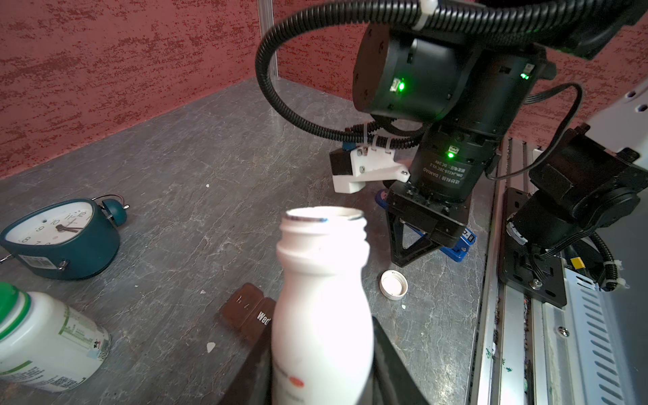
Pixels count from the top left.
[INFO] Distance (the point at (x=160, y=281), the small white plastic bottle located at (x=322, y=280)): 299 mm
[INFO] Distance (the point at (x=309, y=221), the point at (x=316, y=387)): 42 mm
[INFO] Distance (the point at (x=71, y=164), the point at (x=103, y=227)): 242 mm
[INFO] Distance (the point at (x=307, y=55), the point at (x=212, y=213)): 592 mm
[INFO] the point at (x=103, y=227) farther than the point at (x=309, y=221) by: 215 mm
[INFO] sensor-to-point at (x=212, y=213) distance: 352 mm
